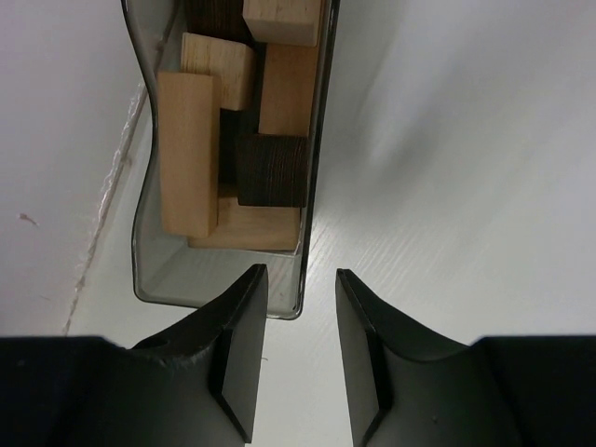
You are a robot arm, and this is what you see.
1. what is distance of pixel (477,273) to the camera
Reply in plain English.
22.5 centimetres.
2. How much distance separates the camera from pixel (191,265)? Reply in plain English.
It's 18.7 centimetres away.
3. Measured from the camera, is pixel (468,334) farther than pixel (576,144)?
yes
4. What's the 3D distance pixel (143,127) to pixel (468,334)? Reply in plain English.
Approximately 23.7 centimetres.
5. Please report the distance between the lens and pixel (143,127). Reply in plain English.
Pixel (143,127) sits about 20.2 centimetres away.
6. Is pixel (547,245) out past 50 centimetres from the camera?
no
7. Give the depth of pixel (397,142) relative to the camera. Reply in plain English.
Around 20.2 centimetres.
